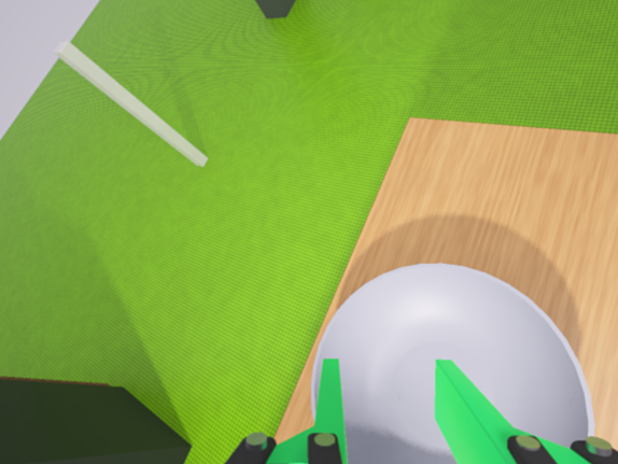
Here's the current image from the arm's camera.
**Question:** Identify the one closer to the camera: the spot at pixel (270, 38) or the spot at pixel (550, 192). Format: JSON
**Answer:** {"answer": "spot at pixel (550, 192)"}

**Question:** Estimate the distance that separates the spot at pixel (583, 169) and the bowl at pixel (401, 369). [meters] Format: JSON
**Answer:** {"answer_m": 0.24}

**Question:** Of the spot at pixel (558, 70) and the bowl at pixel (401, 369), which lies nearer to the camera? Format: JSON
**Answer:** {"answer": "bowl at pixel (401, 369)"}

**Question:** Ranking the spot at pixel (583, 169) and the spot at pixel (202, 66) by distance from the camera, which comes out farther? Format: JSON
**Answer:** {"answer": "spot at pixel (202, 66)"}

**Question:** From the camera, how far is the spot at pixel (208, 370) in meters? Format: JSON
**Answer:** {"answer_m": 1.48}

